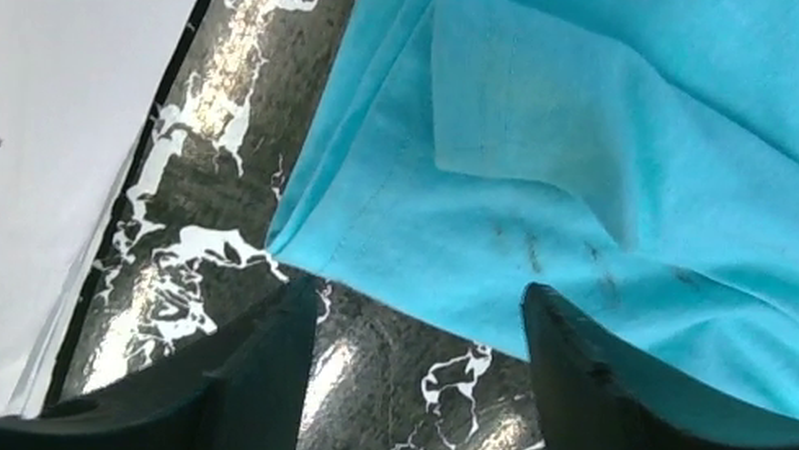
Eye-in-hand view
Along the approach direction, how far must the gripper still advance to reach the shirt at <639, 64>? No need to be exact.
About 4 centimeters
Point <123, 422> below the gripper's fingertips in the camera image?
Yes
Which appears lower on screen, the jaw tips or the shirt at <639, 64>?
The jaw tips
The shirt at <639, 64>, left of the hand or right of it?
Right
